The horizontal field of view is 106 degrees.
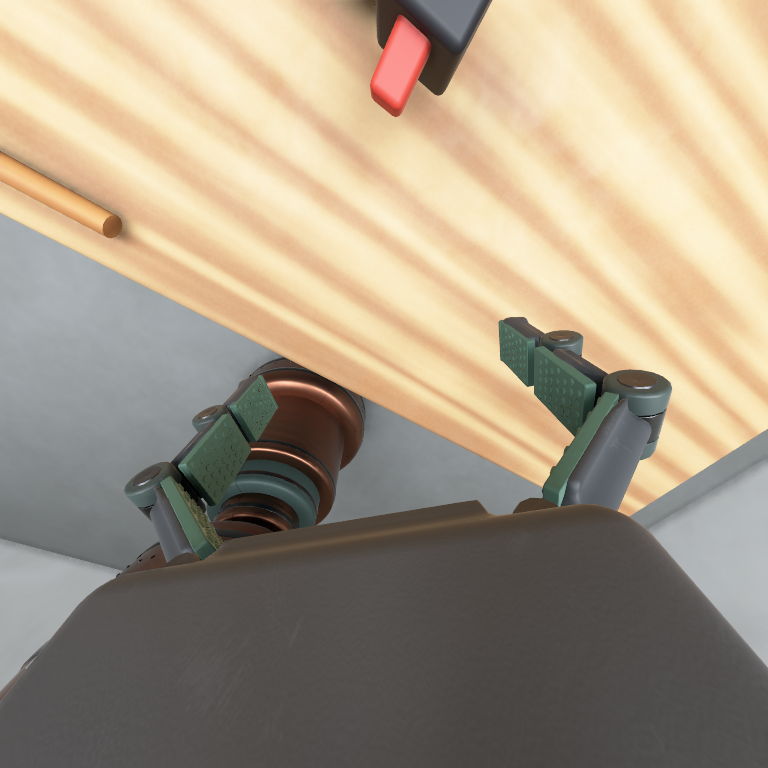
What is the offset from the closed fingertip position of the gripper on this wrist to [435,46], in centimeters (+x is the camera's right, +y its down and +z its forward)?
(2.8, -15.7, -2.8)

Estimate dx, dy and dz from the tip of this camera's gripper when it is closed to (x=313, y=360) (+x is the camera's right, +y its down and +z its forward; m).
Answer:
(-0.081, -0.018, 0.170)

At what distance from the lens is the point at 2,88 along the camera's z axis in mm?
226

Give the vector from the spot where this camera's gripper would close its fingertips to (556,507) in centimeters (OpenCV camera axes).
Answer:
(2.9, 2.9, -12.5)

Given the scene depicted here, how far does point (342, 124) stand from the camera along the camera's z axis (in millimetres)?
237

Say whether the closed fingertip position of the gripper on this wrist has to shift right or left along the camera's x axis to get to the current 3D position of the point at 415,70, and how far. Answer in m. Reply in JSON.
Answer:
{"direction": "right", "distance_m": 0.018}

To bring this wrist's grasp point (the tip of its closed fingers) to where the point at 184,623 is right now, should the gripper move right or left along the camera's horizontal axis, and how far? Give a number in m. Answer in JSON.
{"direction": "left", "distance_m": 0.026}

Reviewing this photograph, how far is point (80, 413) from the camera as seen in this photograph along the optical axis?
1.272 meters

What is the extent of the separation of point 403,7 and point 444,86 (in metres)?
0.049

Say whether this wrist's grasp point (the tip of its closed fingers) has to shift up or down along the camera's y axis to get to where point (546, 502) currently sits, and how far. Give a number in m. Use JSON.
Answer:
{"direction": "down", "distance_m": 0.031}

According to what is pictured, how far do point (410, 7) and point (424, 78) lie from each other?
4.7 centimetres

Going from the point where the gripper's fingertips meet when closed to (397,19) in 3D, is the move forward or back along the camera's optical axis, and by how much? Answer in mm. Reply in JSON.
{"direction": "back", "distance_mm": 31}

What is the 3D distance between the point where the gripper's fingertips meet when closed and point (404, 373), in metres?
0.181

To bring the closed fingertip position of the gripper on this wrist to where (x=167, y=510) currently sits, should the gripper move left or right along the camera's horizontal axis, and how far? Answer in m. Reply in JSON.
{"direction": "left", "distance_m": 0.064}

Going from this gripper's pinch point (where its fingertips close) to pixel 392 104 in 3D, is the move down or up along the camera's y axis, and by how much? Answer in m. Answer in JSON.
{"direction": "up", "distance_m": 0.139}

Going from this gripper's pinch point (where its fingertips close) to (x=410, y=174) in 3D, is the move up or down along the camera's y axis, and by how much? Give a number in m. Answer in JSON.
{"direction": "up", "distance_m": 0.175}

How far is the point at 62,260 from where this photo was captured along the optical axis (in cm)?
96.8

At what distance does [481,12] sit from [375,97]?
57 mm

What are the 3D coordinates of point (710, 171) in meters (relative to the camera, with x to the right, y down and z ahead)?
(0.287, -0.187, 0.253)

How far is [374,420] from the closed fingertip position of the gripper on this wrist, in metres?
1.139
